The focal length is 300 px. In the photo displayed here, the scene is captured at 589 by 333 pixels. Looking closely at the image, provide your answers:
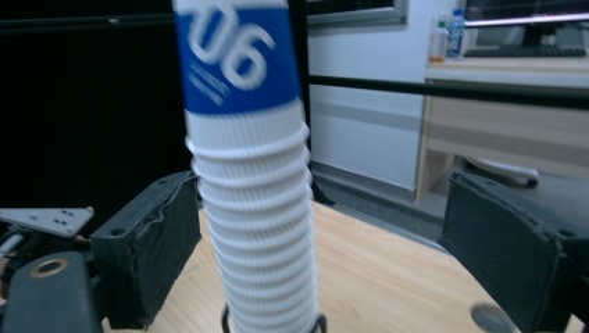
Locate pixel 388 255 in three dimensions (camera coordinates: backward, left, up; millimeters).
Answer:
(-496, -157, -146)

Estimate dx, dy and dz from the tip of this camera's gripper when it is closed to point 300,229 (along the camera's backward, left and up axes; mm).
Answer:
(-93, 4, -34)

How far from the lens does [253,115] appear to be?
0.557 feet

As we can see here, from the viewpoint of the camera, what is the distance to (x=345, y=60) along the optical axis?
1614mm

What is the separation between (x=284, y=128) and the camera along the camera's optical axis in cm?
17.9

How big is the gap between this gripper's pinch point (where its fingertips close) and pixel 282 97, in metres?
0.082

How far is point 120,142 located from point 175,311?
0.964 metres

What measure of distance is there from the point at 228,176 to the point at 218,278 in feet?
1.181

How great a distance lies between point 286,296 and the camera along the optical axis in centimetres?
21.7

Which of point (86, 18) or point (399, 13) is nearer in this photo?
point (86, 18)

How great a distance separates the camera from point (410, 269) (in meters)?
0.465

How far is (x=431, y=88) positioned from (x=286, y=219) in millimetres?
1067

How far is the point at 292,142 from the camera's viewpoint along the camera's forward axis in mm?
182

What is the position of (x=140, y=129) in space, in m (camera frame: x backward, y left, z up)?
(-1.235, 0.626, 0.155)

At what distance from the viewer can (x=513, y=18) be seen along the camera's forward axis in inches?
56.56

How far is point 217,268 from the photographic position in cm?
50.4

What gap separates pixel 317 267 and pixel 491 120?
3.934 ft

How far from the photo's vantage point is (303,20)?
1439 millimetres

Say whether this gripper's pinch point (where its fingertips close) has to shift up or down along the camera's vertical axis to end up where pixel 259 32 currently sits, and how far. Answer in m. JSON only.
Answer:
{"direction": "up", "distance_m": 0.080}

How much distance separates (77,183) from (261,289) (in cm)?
119.2

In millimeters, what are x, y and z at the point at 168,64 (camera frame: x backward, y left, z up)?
(-1260, 522, 432)

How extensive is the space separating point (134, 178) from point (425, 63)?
1366 millimetres

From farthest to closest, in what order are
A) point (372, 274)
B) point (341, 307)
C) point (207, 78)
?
point (372, 274), point (341, 307), point (207, 78)

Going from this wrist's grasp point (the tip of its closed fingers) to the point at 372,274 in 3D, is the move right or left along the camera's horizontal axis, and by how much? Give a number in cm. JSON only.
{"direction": "right", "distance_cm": 11.4}

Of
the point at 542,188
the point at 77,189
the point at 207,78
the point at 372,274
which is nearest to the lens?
the point at 207,78

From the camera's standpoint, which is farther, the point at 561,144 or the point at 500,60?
the point at 500,60

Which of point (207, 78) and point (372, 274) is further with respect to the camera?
point (372, 274)
